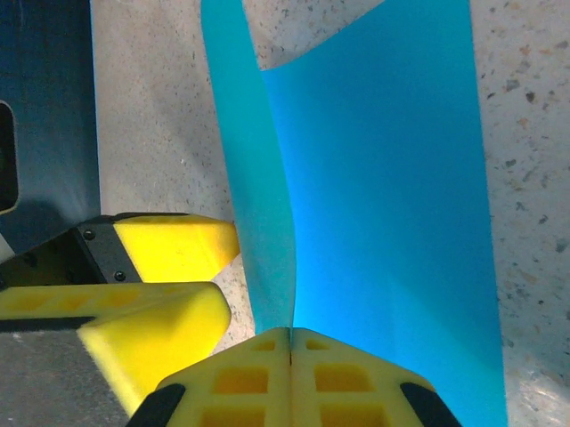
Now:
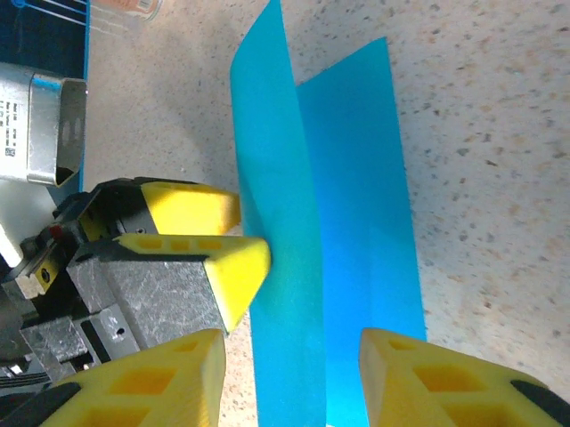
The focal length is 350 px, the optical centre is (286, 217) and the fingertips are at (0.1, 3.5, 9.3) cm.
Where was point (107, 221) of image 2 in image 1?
[69, 265]
